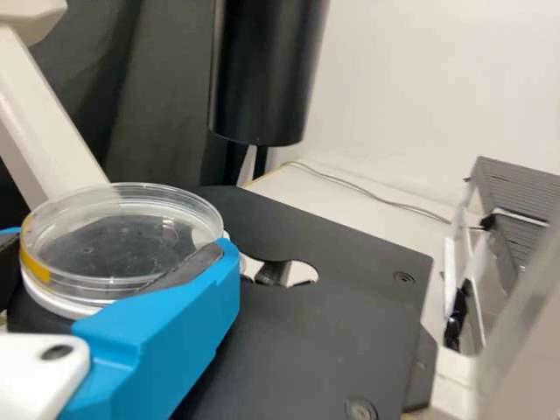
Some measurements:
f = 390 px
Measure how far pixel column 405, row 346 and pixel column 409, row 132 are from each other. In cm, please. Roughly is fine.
Around 71 cm

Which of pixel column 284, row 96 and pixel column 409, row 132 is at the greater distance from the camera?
Pixel column 409, row 132

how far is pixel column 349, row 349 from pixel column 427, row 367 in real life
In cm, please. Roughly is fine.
Around 4 cm

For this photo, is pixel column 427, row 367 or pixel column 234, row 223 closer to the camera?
Pixel column 427, row 367

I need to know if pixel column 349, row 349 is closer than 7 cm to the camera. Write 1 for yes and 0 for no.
0

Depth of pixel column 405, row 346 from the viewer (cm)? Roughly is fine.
Around 19 cm

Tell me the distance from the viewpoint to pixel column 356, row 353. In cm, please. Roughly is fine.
Around 18 cm

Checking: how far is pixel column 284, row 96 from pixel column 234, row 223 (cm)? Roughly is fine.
Around 12 cm

